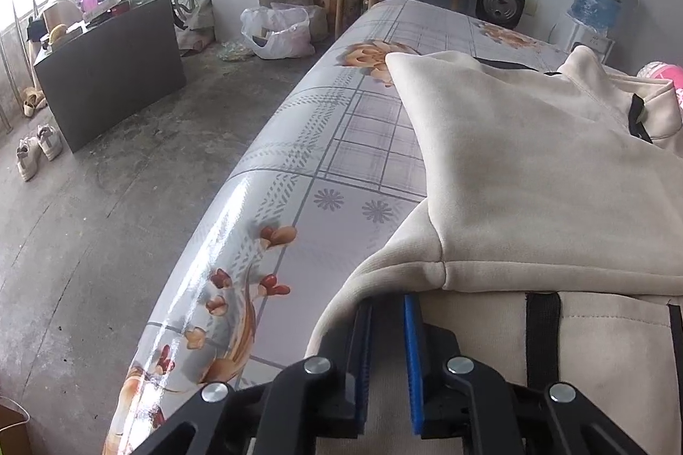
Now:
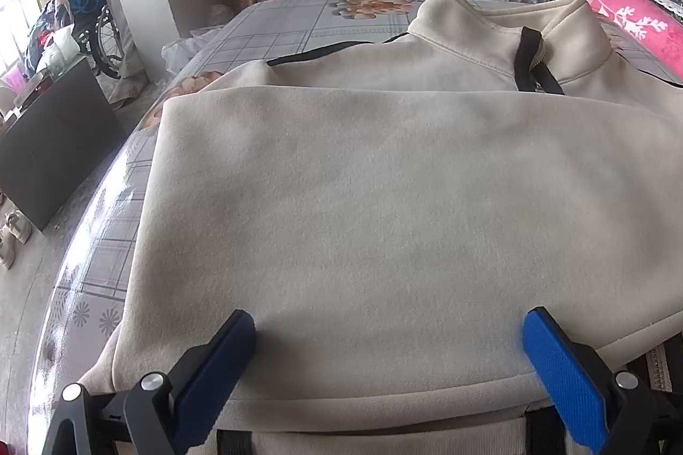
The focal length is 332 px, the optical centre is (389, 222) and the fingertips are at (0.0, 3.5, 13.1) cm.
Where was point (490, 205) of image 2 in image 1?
[633, 196]
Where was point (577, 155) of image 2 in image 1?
[666, 184]
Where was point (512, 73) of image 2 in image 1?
[627, 124]
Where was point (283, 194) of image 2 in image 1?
[529, 153]
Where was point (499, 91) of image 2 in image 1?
[627, 133]
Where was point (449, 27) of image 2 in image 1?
[590, 78]
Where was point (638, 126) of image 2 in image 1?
out of view
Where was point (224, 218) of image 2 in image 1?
[499, 153]
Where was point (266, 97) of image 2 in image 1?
[493, 84]
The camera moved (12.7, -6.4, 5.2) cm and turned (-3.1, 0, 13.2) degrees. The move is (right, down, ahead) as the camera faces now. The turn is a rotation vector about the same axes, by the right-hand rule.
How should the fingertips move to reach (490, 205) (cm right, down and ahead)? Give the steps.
In image 1: (633, 196)
Lens distortion: too large to triangulate
Depth ≈ 14.2 cm
Right of the camera ≈ 4.5 cm
Down from the camera ≈ -0.8 cm
From the fingertips = (right, down, depth) - fingertips = (4.5, -0.8, 14.2) - (0.0, 3.5, 13.1) = (4.5, -4.3, 1.1) cm
Would closing now pinch that exact spot? no
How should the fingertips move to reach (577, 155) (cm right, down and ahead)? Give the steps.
In image 1: (666, 184)
Lens distortion: too large to triangulate
Depth ≈ 15.6 cm
Right of the camera ≈ 10.2 cm
Down from the camera ≈ -3.6 cm
From the fingertips = (right, down, depth) - fingertips = (10.2, -3.6, 15.6) - (0.0, 3.5, 13.1) = (10.2, -7.1, 2.5) cm
Would closing now pinch that exact spot? no
